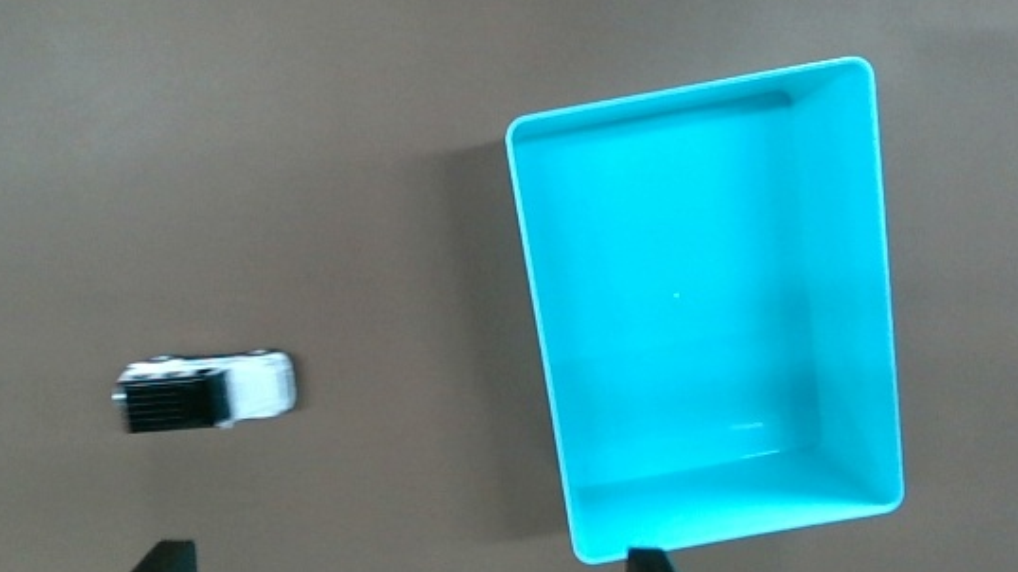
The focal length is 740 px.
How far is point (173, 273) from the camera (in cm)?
58.6
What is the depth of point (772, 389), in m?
0.61
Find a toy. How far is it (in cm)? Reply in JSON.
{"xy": [209, 393], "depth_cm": 56.0}
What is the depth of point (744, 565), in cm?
63.7
